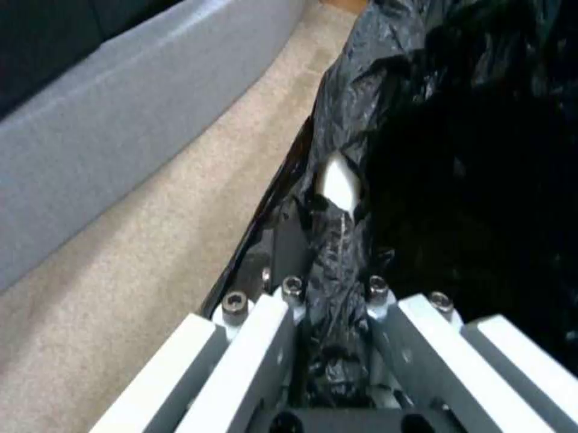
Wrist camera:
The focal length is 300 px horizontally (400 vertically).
Looking at this photo, what's the depth of the spot at pixel x=111, y=319?
The spot at pixel x=111, y=319 sits about 42.9 cm away.
depth from camera for the spot at pixel x=105, y=274
The depth is 45.9 cm.
Out of the spot at pixel x=280, y=44 and the spot at pixel x=109, y=149, which one is the farther away?
My answer is the spot at pixel x=280, y=44.
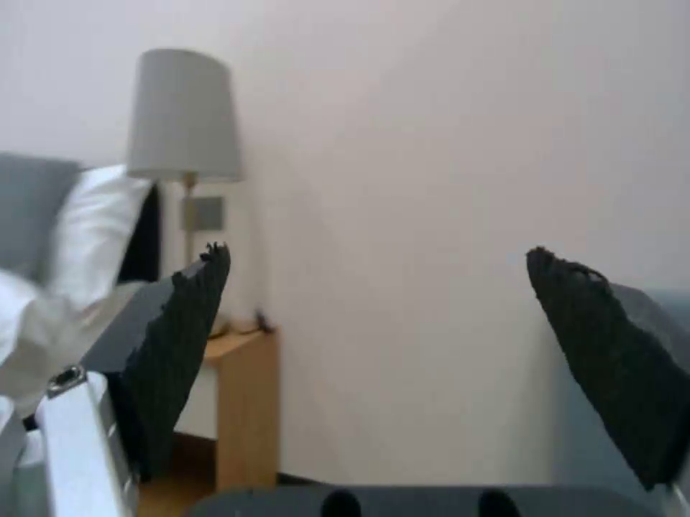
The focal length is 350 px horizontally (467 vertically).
Looking at this photo, what's the depth of the spot at pixel x=476, y=173?
The spot at pixel x=476, y=173 sits about 99.7 cm away.
depth from camera for the spot at pixel x=354, y=92
The depth is 108.5 cm.
Out of the spot at pixel x=57, y=28 and the spot at pixel x=350, y=28, which one is the farther away?
My answer is the spot at pixel x=57, y=28.
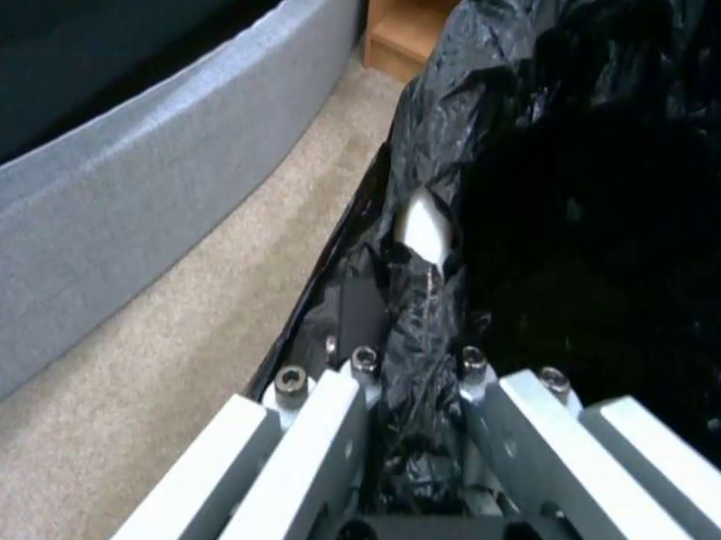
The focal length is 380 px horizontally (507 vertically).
Looking at this photo, what's the depth of the spot at pixel x=304, y=60?
The spot at pixel x=304, y=60 sits about 65.2 cm away.
depth from camera for the spot at pixel x=128, y=225
The depth is 46.7 cm.
Out of the spot at pixel x=189, y=97 and the spot at pixel x=22, y=202, which one is the farther away?
My answer is the spot at pixel x=189, y=97.
